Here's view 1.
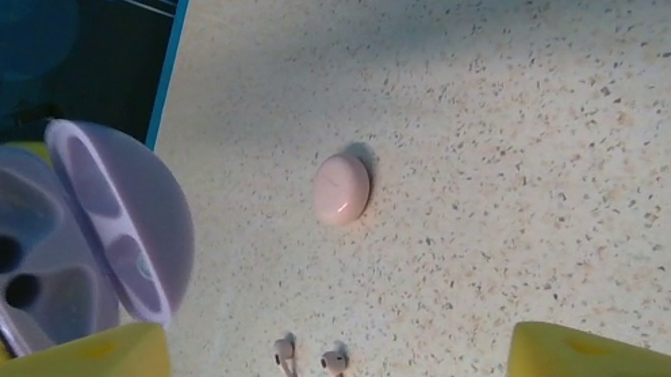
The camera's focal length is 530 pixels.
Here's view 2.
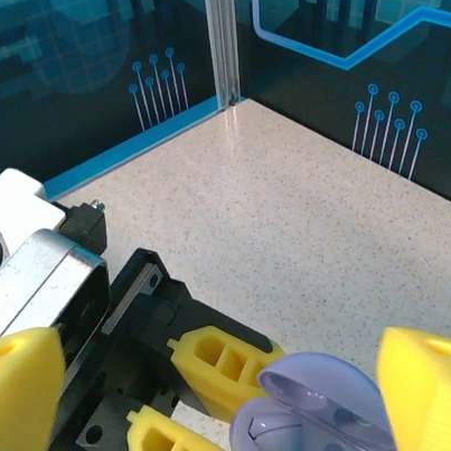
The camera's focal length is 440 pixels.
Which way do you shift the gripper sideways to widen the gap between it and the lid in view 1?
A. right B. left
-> A. right
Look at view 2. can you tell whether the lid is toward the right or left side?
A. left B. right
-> B. right
